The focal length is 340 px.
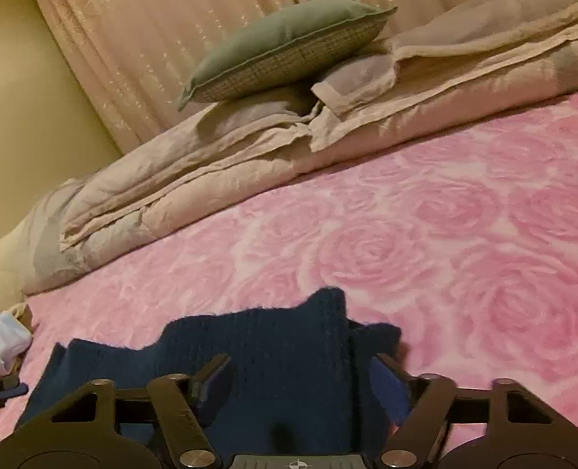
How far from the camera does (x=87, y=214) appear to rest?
77.6cm

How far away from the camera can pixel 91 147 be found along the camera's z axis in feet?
6.322

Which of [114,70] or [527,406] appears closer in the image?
[527,406]

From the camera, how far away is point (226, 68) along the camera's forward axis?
1.829ft

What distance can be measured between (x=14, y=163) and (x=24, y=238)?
719mm

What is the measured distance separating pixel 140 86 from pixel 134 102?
0.387ft

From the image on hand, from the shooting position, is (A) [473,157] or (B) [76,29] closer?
(A) [473,157]

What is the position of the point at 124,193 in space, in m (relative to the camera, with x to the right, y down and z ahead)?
(-0.378, -0.103, 0.723)

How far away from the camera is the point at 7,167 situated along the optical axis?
4.411ft

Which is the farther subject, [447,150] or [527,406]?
[447,150]

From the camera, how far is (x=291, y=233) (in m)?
0.460

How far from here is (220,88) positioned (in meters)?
0.586

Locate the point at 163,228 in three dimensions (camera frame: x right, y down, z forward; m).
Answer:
(-0.268, -0.017, 0.696)

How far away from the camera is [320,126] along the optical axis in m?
0.531

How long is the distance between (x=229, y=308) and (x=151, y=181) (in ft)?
1.420

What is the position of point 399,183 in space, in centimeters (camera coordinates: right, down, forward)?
(14.7, -7.0, 43.6)

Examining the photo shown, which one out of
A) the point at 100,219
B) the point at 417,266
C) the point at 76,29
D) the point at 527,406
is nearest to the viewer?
the point at 527,406

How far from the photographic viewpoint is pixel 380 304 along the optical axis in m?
0.280

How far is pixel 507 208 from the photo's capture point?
295 mm

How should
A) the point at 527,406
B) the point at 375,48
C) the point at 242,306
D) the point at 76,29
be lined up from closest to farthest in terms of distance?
the point at 527,406 < the point at 242,306 < the point at 375,48 < the point at 76,29

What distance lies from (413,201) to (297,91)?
352mm

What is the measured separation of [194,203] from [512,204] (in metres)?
0.542

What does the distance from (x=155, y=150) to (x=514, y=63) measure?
2.369ft
